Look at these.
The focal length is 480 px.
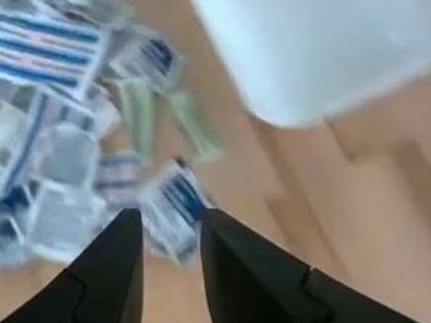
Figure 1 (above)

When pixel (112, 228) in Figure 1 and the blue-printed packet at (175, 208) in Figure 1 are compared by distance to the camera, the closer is pixel (112, 228) in Figure 1.
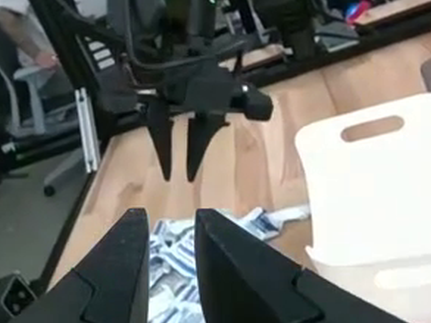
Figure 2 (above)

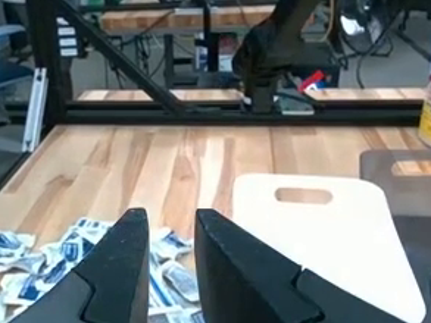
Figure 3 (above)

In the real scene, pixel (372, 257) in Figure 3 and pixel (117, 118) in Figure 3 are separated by 54.1 centimetres, point to point.
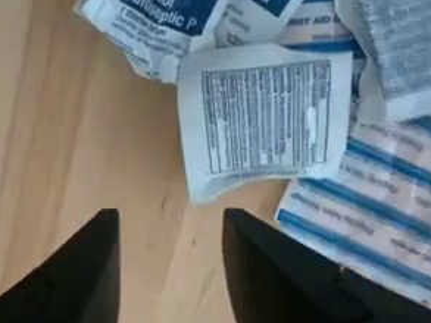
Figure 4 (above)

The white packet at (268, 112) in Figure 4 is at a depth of 15.2 centimetres.
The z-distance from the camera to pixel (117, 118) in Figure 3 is 82.2 centimetres.
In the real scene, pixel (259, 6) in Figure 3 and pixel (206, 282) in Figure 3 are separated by 179.4 centimetres, point to point.
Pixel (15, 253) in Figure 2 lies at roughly 229.4 centimetres from the camera.
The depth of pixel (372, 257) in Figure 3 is 39.3 centimetres.
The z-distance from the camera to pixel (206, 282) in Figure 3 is 9.9 centimetres.
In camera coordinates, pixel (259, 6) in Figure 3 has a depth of 178.5 centimetres.
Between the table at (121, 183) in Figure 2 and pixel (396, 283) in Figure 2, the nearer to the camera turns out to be pixel (396, 283) in Figure 2.
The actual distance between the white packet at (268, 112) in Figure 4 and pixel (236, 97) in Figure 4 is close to 1.1 centimetres.
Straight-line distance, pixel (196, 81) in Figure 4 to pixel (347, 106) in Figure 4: 4.7 centimetres.
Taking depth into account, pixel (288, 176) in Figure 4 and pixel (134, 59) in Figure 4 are 6.4 centimetres apart.
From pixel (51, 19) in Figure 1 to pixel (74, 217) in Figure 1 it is 14.1 centimetres.
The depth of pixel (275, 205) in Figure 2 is 53.8 centimetres.
